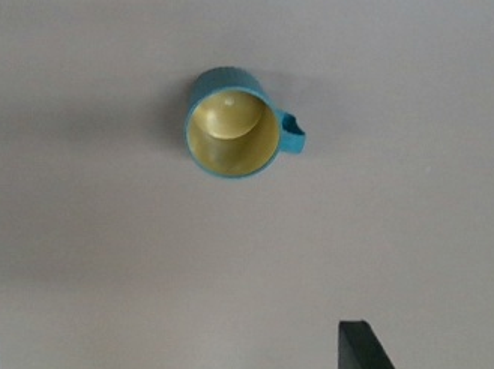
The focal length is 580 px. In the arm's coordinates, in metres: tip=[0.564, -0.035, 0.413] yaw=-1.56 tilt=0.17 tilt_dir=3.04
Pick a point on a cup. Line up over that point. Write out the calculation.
Cup: at (233, 125)
Spot straight below the gripper: (198, 64)
Offset right in the image ≈ 0.033 m
Offset up in the image ≈ -0.059 m
Image right, in the arm's axes = (cos(yaw), sin(yaw)) = (cos(-1.56), sin(-1.56)) = (0.011, -1.000)
Image up, in the arm's axes = (-sin(yaw), cos(yaw)) = (1.000, 0.011)
Move = offset right × image right + offset up × image up = 0.033 × (0.011, -1.000) + (-0.059) × (1.000, 0.011) = (-0.059, -0.034) m
Target = tip + move = (0.564, -0.035) + (-0.059, -0.034) = (0.505, -0.069) m
Length of the move = √((-0.059)² + (-0.034)²) = 0.068 m
Already lined up (within 0.02 m)? 0.068 ≥ 0.02, so no
